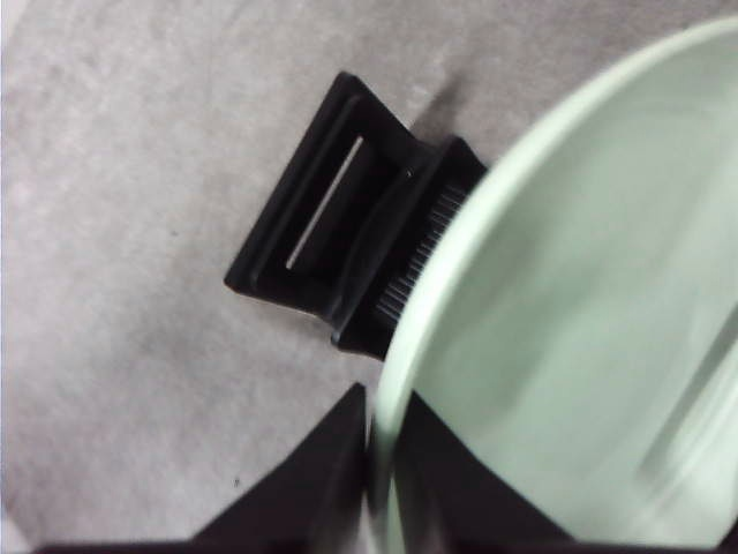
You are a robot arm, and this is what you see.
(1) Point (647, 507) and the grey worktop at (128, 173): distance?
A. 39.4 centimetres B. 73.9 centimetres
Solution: A.
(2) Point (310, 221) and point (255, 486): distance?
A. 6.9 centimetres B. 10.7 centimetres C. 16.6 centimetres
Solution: C.
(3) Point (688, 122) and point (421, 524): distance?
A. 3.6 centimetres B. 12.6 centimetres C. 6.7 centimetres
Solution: B.
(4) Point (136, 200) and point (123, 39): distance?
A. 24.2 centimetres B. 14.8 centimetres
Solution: B.
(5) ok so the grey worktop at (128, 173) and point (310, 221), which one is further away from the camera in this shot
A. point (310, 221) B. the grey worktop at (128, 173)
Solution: B.
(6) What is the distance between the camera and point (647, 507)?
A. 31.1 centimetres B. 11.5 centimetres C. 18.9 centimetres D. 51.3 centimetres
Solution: C.
